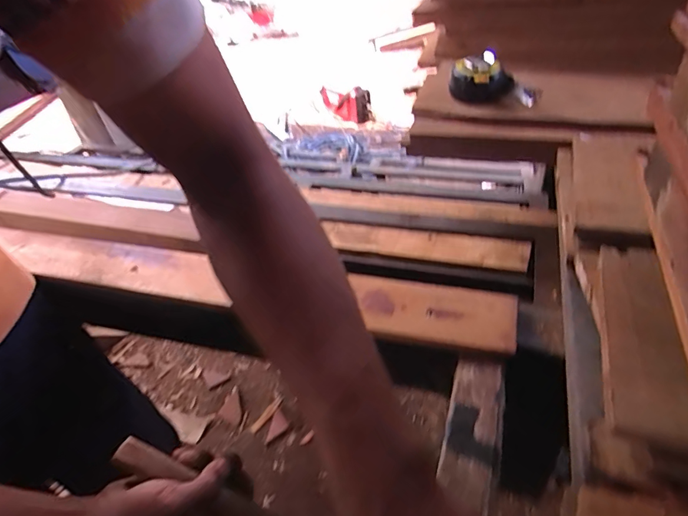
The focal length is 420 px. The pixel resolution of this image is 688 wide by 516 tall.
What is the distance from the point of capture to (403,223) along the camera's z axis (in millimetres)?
740

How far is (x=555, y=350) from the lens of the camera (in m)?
0.34

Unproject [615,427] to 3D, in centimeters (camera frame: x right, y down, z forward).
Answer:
(16.1, 10.1, 23.8)

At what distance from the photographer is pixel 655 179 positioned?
0.30 metres

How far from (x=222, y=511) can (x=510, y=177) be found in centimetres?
107.3

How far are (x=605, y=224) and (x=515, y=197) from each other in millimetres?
632

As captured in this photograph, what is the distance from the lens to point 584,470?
0.24 m

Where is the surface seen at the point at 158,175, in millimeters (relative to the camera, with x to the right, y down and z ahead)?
(-503, -225, 1215)

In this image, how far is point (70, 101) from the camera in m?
1.70

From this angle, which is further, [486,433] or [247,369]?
[247,369]

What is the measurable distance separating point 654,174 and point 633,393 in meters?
0.17

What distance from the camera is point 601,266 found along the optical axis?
0.34 meters

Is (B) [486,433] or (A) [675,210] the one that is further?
(B) [486,433]

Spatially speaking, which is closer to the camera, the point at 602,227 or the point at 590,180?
the point at 602,227

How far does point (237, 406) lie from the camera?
116.0 cm

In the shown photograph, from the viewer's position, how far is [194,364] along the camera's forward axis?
1277 mm

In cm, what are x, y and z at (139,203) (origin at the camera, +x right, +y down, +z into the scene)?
(-42.6, -11.5, 93.7)

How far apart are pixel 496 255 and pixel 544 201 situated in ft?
0.80

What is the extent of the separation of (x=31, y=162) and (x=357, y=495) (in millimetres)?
1489

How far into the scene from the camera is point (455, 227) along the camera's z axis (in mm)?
713

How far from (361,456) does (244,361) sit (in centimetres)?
107.2

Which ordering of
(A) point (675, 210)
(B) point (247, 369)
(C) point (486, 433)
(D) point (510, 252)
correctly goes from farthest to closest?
(B) point (247, 369)
(D) point (510, 252)
(C) point (486, 433)
(A) point (675, 210)

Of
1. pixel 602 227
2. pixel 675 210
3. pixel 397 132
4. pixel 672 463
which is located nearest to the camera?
pixel 672 463
